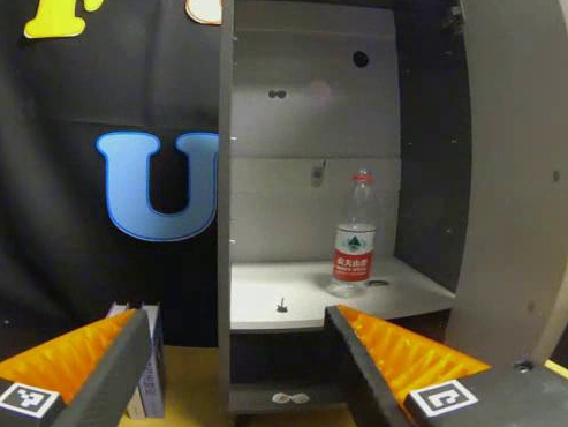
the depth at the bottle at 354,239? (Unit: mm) I'd estimate 563 millimetres.
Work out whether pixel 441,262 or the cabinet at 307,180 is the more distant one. Probably the cabinet at 307,180.
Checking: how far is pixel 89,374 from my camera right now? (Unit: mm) Looks like 97 millimetres.
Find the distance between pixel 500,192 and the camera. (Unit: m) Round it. About 0.43 metres from the camera.
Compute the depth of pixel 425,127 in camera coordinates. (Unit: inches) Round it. Maybe 25 inches.
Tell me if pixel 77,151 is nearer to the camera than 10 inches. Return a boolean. False
